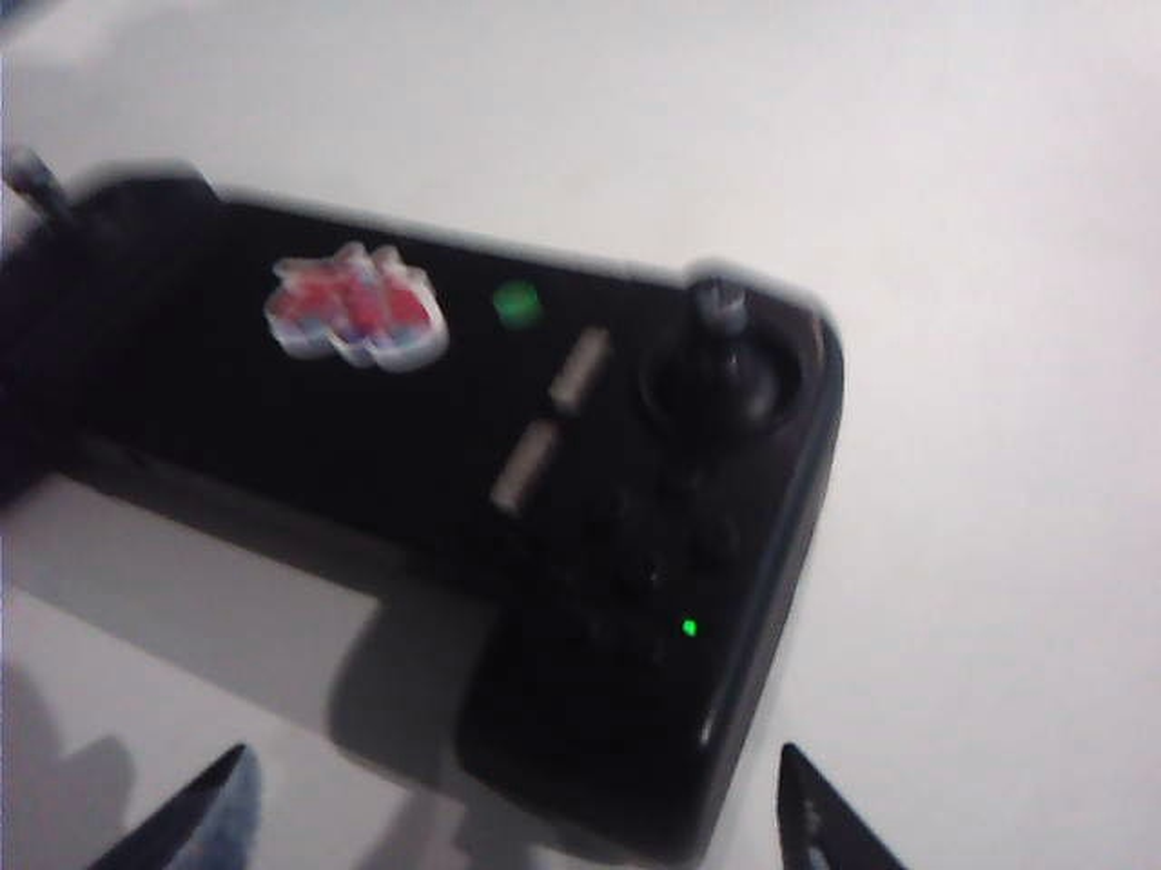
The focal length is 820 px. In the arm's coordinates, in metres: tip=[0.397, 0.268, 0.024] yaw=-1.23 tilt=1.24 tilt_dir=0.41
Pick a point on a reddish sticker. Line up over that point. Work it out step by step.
Reddish sticker: pixel (360, 307)
Where the gripper would land: (559, 814)
Error right in the picture ≈ -0.051 m
Error up in the picture ≈ 0.108 m
Picture right, in the arm's axes = (cos(yaw), sin(yaw)) = (cos(-1.23), sin(-1.23)) = (0.334, -0.942)
Picture up, in the arm's axes = (-sin(yaw), cos(yaw)) = (0.942, 0.334)
Move = error right × picture right + error up × picture up = -0.051 × (0.334, -0.942) + 0.108 × (0.942, 0.334) = (0.085, 0.084) m
Target = tip + move = (0.397, 0.268) + (0.085, 0.084) = (0.482, 0.352) m
Distance to move = √(0.085² + 0.084²) = 0.120 m
Lined up before moving (within 0.02 m)? 0.120 ≥ 0.02, so no
